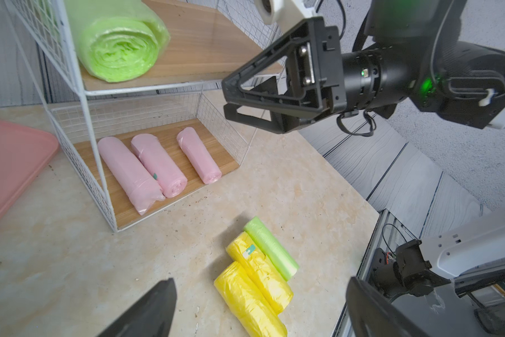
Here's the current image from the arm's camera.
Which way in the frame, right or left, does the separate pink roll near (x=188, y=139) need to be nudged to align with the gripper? right
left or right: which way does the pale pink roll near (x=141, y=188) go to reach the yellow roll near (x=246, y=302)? right
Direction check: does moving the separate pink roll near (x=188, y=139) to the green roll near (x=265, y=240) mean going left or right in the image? right
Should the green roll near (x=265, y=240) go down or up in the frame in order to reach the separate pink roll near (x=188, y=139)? up
